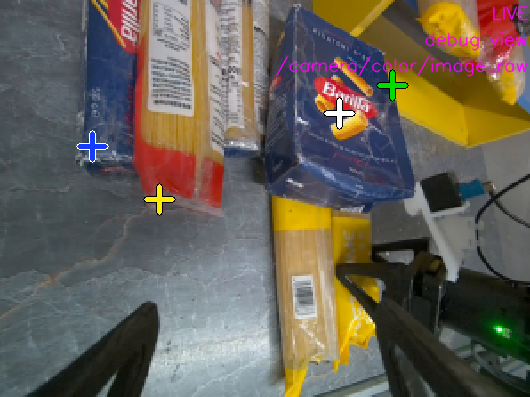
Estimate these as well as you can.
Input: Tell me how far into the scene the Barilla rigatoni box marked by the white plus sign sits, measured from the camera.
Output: around 9.1 inches
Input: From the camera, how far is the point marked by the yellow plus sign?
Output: around 6.7 inches
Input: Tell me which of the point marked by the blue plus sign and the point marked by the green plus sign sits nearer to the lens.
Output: the point marked by the blue plus sign
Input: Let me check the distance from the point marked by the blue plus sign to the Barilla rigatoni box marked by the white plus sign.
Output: around 8.8 inches
